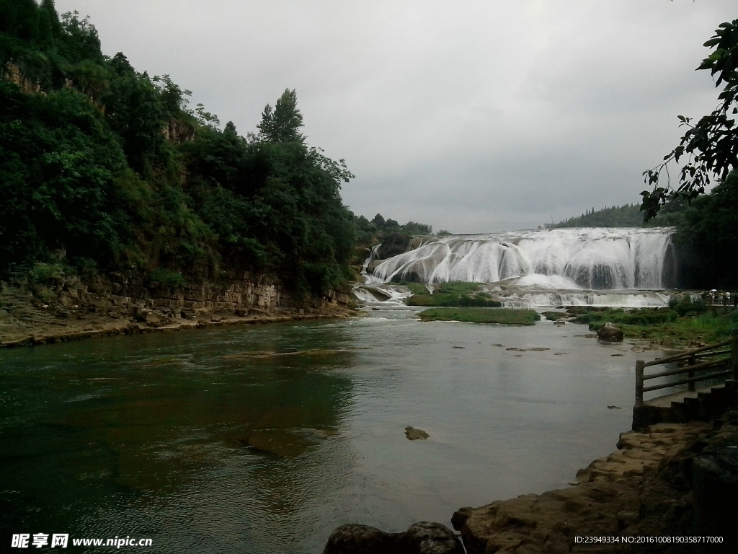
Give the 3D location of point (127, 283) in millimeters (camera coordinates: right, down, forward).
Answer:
(-9261, 235, 19438)

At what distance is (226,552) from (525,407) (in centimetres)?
603

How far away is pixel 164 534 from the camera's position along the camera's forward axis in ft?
13.2

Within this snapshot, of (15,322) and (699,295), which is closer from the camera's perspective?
(15,322)

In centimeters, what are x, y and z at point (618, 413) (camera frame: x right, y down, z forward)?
(402, 221, 820)

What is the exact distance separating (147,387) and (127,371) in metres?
1.83

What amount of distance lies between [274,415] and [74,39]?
2885 cm

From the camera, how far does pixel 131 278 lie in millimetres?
19594

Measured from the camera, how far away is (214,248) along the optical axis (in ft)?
79.2

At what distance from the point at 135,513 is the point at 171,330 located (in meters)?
16.2

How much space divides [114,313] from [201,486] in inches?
617

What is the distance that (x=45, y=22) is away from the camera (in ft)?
68.8

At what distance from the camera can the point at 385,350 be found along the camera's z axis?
1512cm

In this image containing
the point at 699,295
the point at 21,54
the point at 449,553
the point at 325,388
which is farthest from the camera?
the point at 699,295

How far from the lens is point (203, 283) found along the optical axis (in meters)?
23.1

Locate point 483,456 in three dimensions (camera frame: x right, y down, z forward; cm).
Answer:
(138, 215, 608)

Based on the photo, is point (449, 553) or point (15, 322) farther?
point (15, 322)

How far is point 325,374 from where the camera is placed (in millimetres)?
11117

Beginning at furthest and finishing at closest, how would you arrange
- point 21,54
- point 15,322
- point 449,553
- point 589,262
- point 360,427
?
point 589,262
point 21,54
point 15,322
point 360,427
point 449,553

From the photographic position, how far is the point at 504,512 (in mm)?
4047

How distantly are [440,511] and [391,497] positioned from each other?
50 cm

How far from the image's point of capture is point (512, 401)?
8945 millimetres

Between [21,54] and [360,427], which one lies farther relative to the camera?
[21,54]
